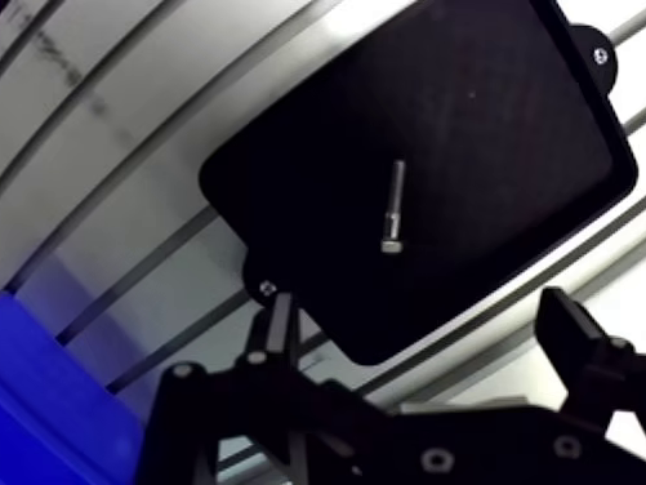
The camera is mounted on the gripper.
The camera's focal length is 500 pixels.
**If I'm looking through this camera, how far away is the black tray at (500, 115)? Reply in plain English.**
The black tray at (500, 115) appears at a camera distance of 23.8 cm.

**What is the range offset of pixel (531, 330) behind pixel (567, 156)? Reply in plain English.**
The camera's distance to pixel (531, 330) is greater than its distance to pixel (567, 156) by 4.4 cm.

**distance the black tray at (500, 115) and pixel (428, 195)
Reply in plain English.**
A straight line from the black tray at (500, 115) to pixel (428, 195) would be 5.7 cm long.

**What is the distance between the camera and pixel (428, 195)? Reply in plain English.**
Pixel (428, 195) lies at roughly 25.4 cm from the camera.

